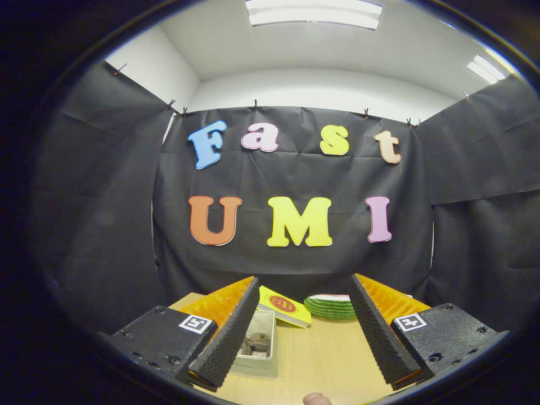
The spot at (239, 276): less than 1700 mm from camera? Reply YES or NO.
YES
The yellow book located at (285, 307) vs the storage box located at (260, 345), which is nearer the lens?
The storage box is closest.
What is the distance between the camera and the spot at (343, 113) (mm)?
Roughly 1190 mm from the viewpoint.
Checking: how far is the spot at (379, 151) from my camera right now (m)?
It's roughly 1.064 m from the lens.
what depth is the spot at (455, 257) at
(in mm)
621 mm from the camera.
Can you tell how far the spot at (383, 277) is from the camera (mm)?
It's 878 mm away.
